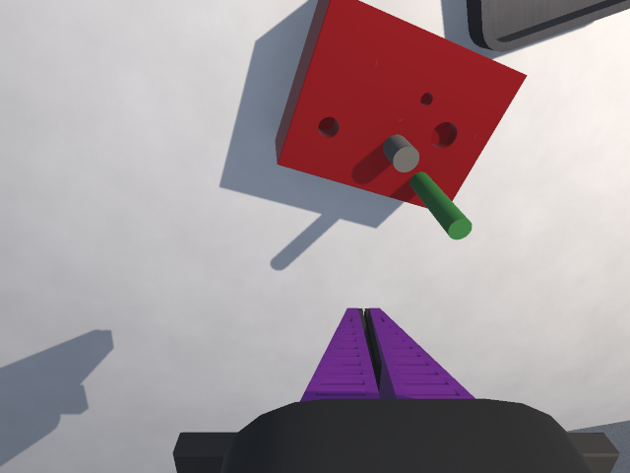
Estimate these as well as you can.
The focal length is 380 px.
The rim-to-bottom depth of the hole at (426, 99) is 6mm.
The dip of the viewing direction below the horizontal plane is 57°.
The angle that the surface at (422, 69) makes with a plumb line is 90°.
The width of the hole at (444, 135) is 17mm.
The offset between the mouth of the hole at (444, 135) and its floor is 9mm.
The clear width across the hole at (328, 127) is 12mm.
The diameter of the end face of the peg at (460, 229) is 13mm.
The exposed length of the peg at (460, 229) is 61mm.
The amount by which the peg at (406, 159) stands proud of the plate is 22mm.
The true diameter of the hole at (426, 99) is 7mm.
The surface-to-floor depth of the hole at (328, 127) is 15mm.
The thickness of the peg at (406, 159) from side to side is 15mm.
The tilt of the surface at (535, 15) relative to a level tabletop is 0°.
